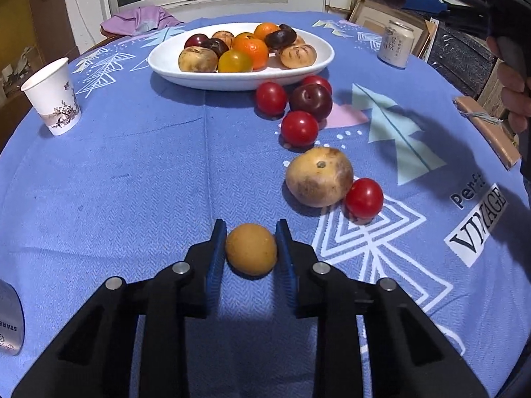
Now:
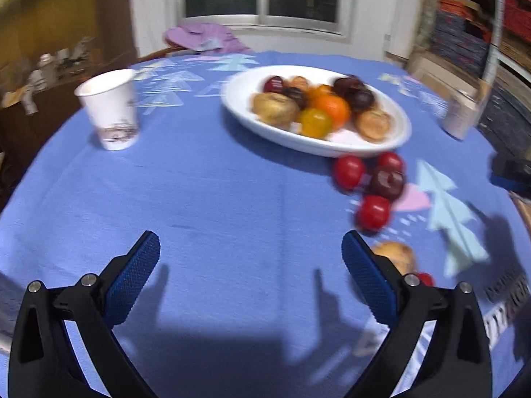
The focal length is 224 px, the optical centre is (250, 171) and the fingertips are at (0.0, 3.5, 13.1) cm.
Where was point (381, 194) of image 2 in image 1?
[302, 109]
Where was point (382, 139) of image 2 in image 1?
[304, 67]
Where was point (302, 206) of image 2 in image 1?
[226, 135]
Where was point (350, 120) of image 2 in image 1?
[276, 59]
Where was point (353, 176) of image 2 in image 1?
[273, 100]
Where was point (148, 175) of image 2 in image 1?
[90, 144]
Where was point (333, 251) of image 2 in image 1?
[259, 169]
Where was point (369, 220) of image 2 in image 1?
[294, 136]
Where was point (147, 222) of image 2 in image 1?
[90, 181]
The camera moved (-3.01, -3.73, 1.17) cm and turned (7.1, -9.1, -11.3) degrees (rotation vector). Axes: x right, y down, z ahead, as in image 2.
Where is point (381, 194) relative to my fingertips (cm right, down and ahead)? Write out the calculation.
Match in image 1: (302, 109)
Lens distortion: too large to triangulate
Estimated depth ≈ 16.8 cm
Right of the camera ≈ 11.3 cm
Down from the camera ≈ 2.0 cm
Offset = (right, down, depth) - fingertips = (11.3, 2.0, 16.8) - (0.0, 3.5, 13.1) = (11.3, -1.5, 3.7) cm
Would closing now pinch that exact spot? no
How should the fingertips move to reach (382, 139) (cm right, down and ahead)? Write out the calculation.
Match in image 1: (304, 67)
Lens distortion: too large to triangulate
Estimated depth ≈ 23.7 cm
Right of the camera ≈ 16.2 cm
Down from the camera ≈ -3.9 cm
Offset = (right, down, depth) - fingertips = (16.2, -3.9, 23.7) - (0.0, 3.5, 13.1) = (16.2, -7.4, 10.6) cm
Would closing now pinch that exact spot? no
